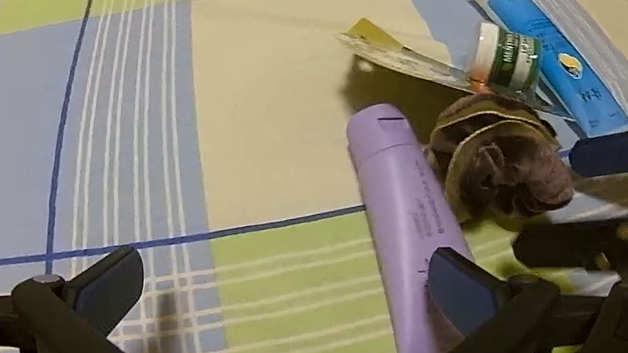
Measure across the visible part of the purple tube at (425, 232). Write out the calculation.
Physical size ≈ 3.4 cm
Edges: (373, 245), (458, 225)
Apparent size = √((458 - 373)² + (245 - 225)²) = 87 px
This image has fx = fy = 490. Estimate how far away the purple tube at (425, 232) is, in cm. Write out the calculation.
Distance from the camera = focal length × physical size / apparent size = 490 × 3.4 / 87 = 19.1 cm
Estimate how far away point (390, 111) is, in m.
0.203
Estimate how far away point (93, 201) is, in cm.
20.3
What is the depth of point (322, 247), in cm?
19.0
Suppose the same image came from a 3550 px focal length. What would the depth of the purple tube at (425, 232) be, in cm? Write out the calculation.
Distance from the camera = focal length × physical size / apparent size = 3550 × 3.4 / 87 = 138.7 cm
